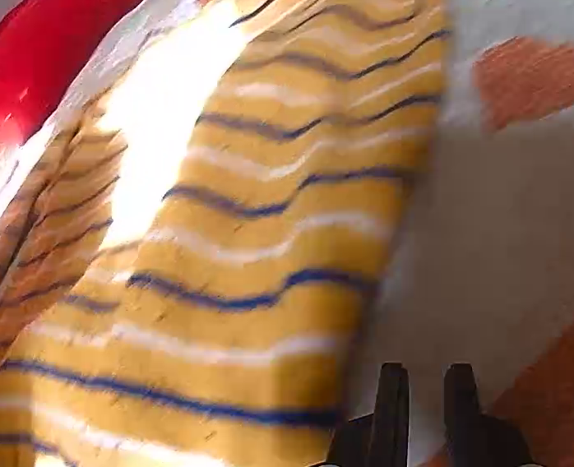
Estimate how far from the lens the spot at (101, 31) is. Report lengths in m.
About 0.82 meters.
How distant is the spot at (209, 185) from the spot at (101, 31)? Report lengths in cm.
The distance is about 75 centimeters.
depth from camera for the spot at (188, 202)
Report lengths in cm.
The camera is 22 centimeters from the spot at (188, 202).
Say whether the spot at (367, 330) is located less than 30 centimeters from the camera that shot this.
Yes
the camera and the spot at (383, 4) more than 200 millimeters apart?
Yes
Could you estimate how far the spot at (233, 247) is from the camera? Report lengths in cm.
I'd estimate 21 centimeters.
